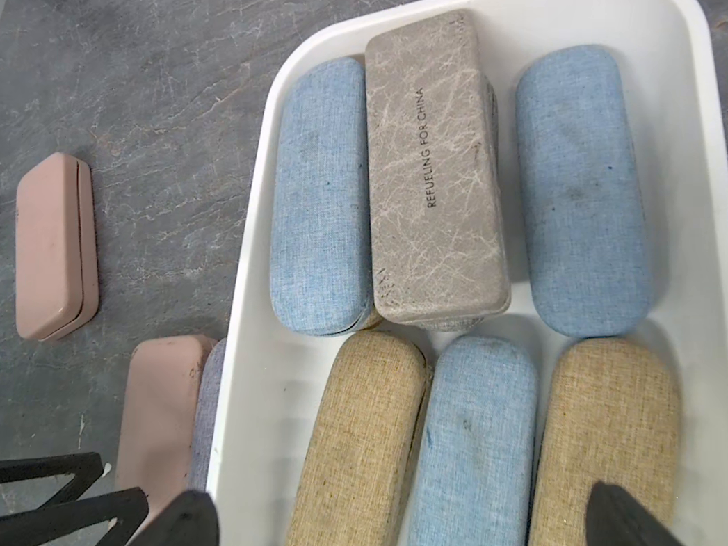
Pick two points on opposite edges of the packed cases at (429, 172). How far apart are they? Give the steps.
Physical size: about 6.9 cm
Edge pixels: (369, 178), (497, 166)
Size in pixels = sqrt((497 - 369)^2 + (178 - 166)^2) = 129 px
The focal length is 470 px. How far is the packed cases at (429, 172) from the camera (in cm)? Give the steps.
Distance from the camera = focal length * physical size / size in pixels = 470 * 6.9 / 129 = 25.1 cm
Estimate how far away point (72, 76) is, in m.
0.53
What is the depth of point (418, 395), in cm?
26.3
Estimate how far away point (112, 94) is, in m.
0.49
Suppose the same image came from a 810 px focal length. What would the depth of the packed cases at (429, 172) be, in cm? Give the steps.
Distance from the camera = focal length * physical size / size in pixels = 810 * 6.9 / 129 = 43.3 cm
